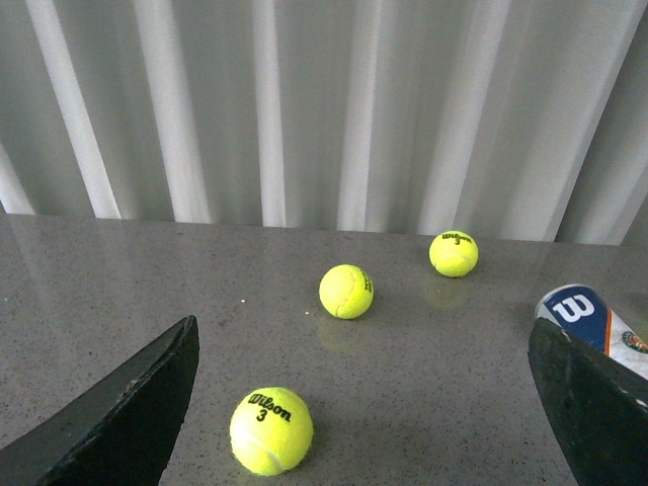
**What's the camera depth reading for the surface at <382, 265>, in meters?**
Approximately 0.625 m.

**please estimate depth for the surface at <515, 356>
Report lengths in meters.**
Approximately 0.468 m.

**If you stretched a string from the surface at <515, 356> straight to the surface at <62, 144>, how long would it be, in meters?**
Approximately 0.748 m.

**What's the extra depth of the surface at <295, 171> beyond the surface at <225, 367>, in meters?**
Approximately 0.223 m.

